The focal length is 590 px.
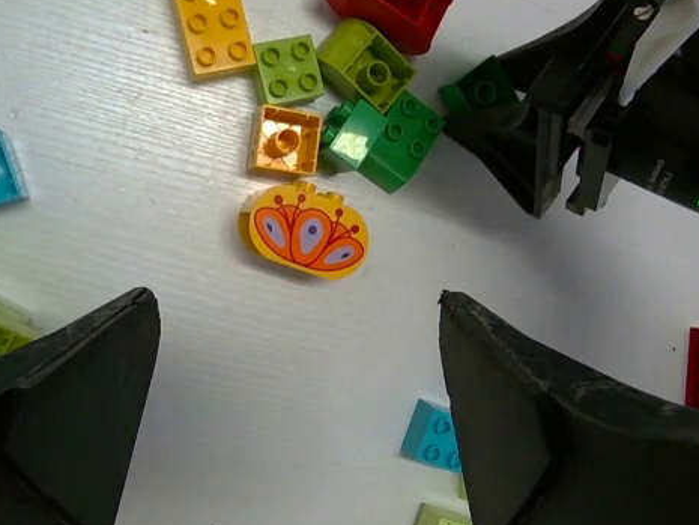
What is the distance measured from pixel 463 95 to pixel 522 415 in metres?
0.273

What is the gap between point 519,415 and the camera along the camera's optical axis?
92 millimetres

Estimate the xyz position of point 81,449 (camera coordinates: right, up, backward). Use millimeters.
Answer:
(-47, -33, -103)

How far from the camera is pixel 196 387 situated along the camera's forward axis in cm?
30.9

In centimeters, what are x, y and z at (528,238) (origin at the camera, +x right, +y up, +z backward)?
(11.2, 1.5, -37.6)

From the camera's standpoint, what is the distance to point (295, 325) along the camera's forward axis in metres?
0.326

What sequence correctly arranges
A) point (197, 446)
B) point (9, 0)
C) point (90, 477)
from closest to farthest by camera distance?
point (90, 477)
point (9, 0)
point (197, 446)

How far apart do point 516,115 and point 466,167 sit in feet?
0.279

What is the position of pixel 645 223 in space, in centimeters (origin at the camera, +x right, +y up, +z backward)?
(20.1, 2.7, -40.9)

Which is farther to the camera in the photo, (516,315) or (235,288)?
(516,315)

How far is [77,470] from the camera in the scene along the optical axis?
0.101 metres

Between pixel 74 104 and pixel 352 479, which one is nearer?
pixel 74 104

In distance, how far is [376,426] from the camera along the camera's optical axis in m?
0.348

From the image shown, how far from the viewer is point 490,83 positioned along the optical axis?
13.02 inches

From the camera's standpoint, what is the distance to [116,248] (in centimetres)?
28.9

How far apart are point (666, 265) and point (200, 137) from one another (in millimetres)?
326

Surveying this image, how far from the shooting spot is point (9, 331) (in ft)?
0.787

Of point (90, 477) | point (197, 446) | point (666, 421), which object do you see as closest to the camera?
point (666, 421)

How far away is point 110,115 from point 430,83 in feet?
0.588

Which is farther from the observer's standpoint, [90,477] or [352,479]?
[352,479]

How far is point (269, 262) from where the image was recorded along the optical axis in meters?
0.318

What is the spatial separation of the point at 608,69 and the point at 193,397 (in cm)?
24.8

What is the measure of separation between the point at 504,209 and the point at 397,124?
98 mm
